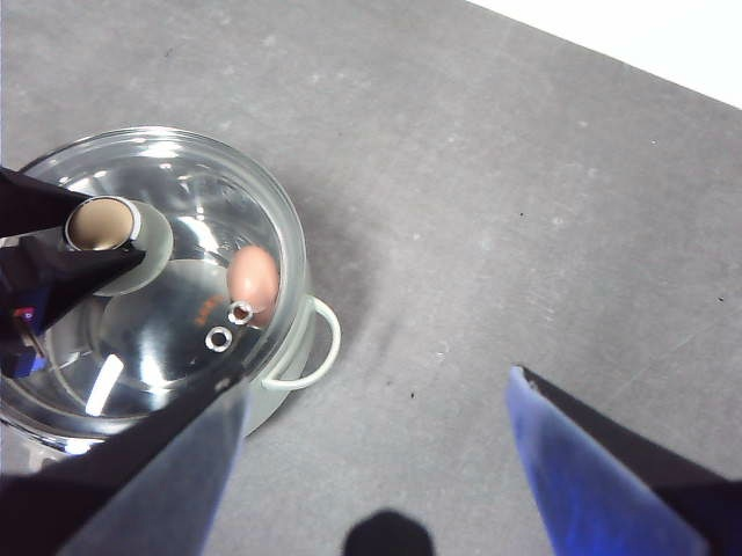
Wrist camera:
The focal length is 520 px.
Suppose the image is cut in two down the middle and only the right piece is saved. Is the egg @ column 253, row 271 in the saved piece?
(A) no
(B) yes
(A)
For a person standing where the camera is and facing the same way, which hand, right or left, is nearer to the lid @ column 143, row 338?
(A) left
(B) right
(A)
Which side of the image centre is crowded by the egg @ column 253, row 271, right or left?
(A) right
(B) left
(B)
Sliding the lid @ column 143, row 338 straight sideways out of the frame, which way is the longer trip, right or left?
(A) left
(B) right
(B)
